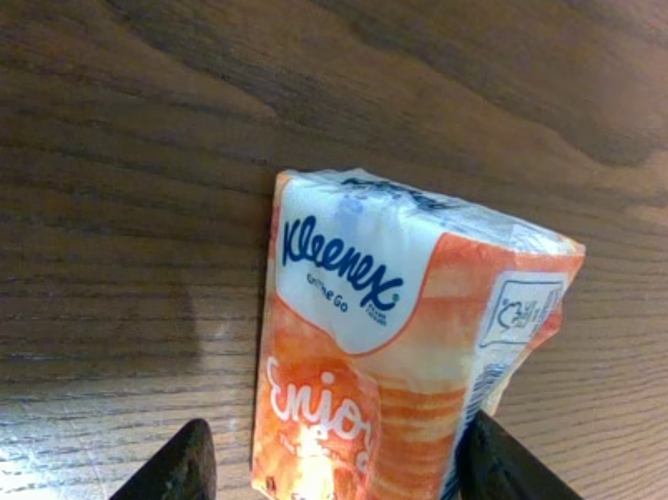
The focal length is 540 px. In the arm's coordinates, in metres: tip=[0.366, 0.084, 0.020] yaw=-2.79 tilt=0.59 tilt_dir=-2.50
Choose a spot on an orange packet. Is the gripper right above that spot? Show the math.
Orange packet: pixel (417, 283)
Where the gripper would land: (321, 461)
Gap right in the image ≈ 0.006 m
Gap up in the image ≈ 0.036 m
Image right, in the arm's axes = (cos(yaw), sin(yaw)) = (cos(-2.79), sin(-2.79)) = (-0.939, -0.344)
Image up, in the arm's axes = (-sin(yaw), cos(yaw)) = (0.344, -0.939)
Move = gap right × image right + gap up × image up = 0.006 × (-0.939, -0.344) + 0.036 × (0.344, -0.939) = (0.007, -0.036) m
Goal = tip + move = (0.366, 0.084) + (0.007, -0.036) = (0.373, 0.048) m
Length of the move = √(0.007² + (-0.036)²) = 0.037 m
Lined up (within 0.02 m)? 0.037 ≥ 0.02, so no
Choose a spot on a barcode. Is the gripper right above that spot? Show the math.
Barcode: pixel (491, 374)
Where the gripper would land: (321, 461)
Gap right in the image ≈ 0.016 m
Gap up in the image ≈ 0.022 m
Image right, in the arm's axes = (cos(yaw), sin(yaw)) = (cos(-2.79), sin(-2.79)) = (-0.939, -0.344)
Image up, in the arm's axes = (-sin(yaw), cos(yaw)) = (0.344, -0.939)
Move = gap right × image right + gap up × image up = 0.016 × (-0.939, -0.344) + 0.022 × (0.344, -0.939) = (-0.007, -0.026) m
Goal = tip + move = (0.366, 0.084) + (-0.007, -0.026) = (0.359, 0.058) m
Length of the move = √((-0.007)² + (-0.026)²) = 0.027 m
Lined up (within 0.02 m)? 0.027 ≥ 0.02, so no
